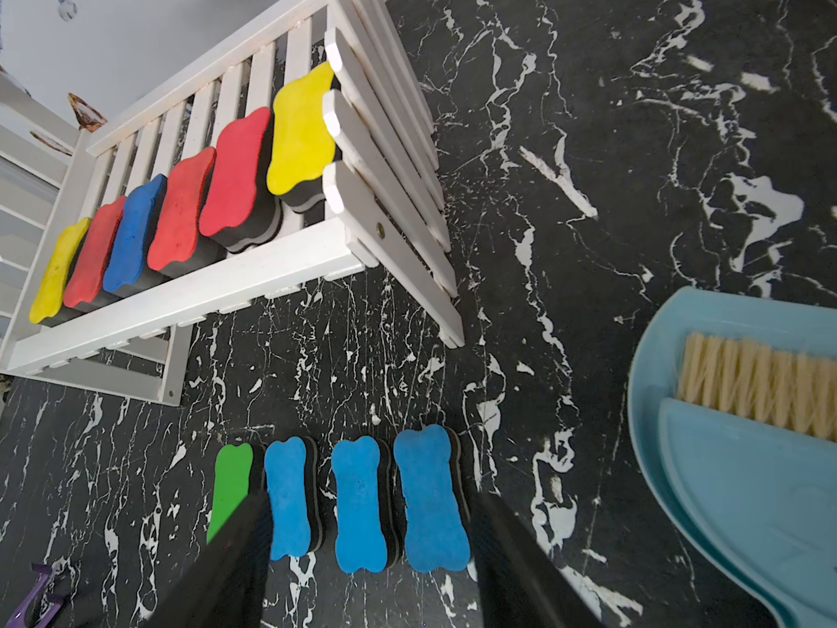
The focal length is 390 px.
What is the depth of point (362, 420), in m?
0.285
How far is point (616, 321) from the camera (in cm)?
22.9
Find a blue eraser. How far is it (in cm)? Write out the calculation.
Position in the image: (437, 545)
Edges: (405, 503), (457, 496)
Size in pixels = √((457 - 405)² + (503 - 496)²) = 52 px
Actual size ≈ 3.1 cm
Depth = focal length · actual size / size in pixels = 390 · 3.1 / 52 = 23.2 cm
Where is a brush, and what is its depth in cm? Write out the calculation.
Position in the image: (722, 379)
Edges: (809, 434), (824, 358)
Size in pixels = √((824 - 809)² + (434 - 358)²) = 77 px
Actual size ≈ 3.4 cm
Depth = focal length · actual size / size in pixels = 390 · 3.4 / 77 = 17.2 cm
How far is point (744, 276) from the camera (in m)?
0.209
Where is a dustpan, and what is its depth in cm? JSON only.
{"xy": [791, 507], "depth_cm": 16.2}
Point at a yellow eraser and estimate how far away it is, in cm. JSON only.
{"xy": [48, 302], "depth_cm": 25.3}
